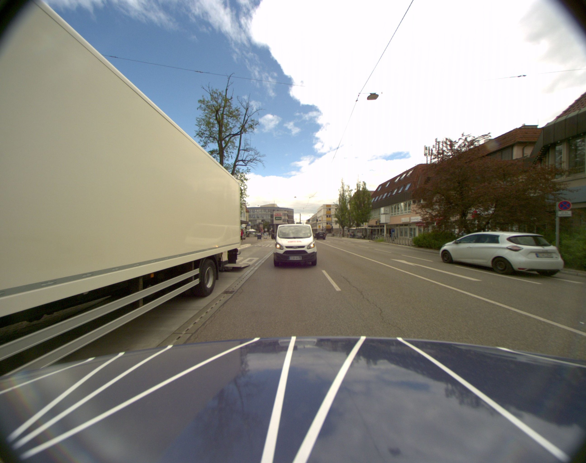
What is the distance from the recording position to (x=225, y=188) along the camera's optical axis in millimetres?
6265

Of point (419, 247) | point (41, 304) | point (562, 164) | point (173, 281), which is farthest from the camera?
point (419, 247)

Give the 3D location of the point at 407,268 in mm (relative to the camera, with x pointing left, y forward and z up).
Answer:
(-4979, 9075, -1544)

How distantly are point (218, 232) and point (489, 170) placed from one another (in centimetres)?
1558

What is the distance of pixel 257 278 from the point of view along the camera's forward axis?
769 cm

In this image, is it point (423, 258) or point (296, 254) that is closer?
point (296, 254)

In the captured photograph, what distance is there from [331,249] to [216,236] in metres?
15.1

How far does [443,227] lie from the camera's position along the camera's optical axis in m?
18.8

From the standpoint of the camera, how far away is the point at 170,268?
11.3ft

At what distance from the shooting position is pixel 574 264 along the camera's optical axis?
18.7 ft

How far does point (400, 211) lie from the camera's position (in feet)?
129

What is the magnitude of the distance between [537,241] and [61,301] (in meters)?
10.7

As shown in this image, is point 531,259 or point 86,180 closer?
point 86,180

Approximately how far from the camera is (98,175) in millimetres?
2204

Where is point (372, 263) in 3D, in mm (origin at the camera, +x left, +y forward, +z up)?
(-3893, 10267, -1507)

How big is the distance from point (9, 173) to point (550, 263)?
34.5 ft

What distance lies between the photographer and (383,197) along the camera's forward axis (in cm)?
4698

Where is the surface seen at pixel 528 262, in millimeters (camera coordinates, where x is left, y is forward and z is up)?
(-7287, 6398, -879)

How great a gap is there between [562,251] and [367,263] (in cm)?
622

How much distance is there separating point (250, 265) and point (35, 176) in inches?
360

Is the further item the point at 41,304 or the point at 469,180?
the point at 469,180

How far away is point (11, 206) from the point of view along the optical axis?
1.53 metres

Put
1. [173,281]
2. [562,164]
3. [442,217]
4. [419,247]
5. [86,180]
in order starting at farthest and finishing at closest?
1. [419,247]
2. [442,217]
3. [562,164]
4. [173,281]
5. [86,180]
